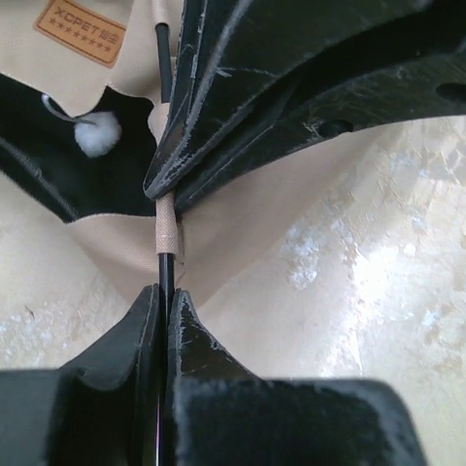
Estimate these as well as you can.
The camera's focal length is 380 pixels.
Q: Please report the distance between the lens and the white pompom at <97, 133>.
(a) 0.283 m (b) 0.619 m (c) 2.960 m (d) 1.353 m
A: (a)
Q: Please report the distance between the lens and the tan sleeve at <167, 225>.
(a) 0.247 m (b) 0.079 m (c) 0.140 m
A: (c)
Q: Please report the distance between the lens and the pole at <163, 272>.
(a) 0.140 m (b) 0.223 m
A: (a)
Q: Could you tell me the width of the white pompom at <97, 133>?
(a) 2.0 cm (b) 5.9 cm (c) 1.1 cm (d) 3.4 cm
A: (d)
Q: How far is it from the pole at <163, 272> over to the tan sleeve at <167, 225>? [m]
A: 0.017 m
